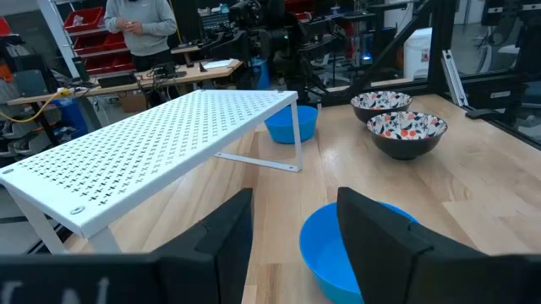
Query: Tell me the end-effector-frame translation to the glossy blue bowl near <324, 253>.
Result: Move 45 mm to the right, 146 mm down and 145 mm forward.
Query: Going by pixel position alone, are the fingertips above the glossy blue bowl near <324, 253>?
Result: Yes.
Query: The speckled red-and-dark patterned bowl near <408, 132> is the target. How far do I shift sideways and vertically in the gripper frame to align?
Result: The sideways and vertical offset from the gripper's axis to the speckled red-and-dark patterned bowl near <408, 132> is 225 mm to the right and 70 mm down.
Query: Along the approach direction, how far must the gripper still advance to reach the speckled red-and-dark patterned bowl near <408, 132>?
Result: The speckled red-and-dark patterned bowl near <408, 132> is 364 mm ahead.
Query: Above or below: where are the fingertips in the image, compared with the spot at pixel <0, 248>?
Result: In the image, the fingertips are above the spot at pixel <0, 248>.
